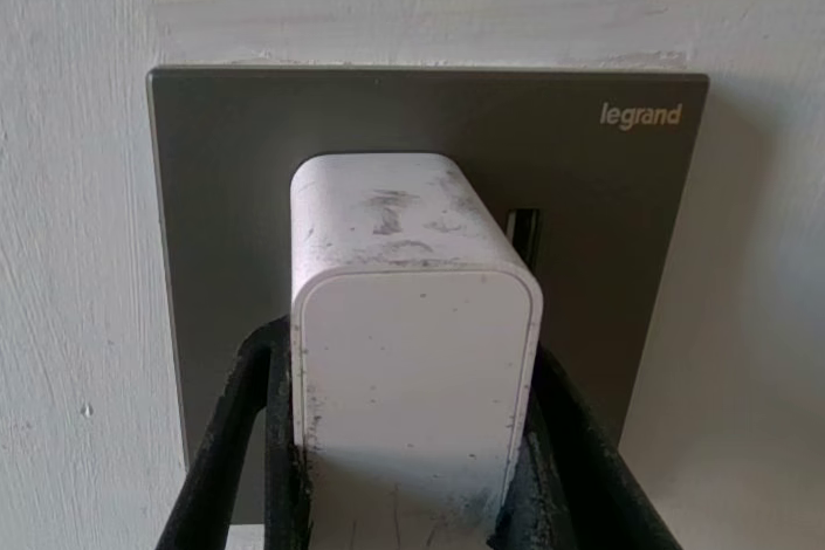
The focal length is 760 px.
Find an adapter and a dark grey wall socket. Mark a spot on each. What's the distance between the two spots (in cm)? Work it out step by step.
Adapter: pixel (414, 414), depth ≈ 9.8 cm
Dark grey wall socket: pixel (232, 181), depth ≈ 12.5 cm
Difference in the image plane ≈ 4.6 cm
Depth difference = 12.5 - 9.8 = 2.7 cm
Straight-line distance = sqrt(difference in the image plane^2 + depth difference^2) = sqrt(4.6^2 + 2.7^2) = 5.3 cm
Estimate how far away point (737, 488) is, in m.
0.170
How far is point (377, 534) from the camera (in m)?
0.109
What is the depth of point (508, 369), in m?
0.095
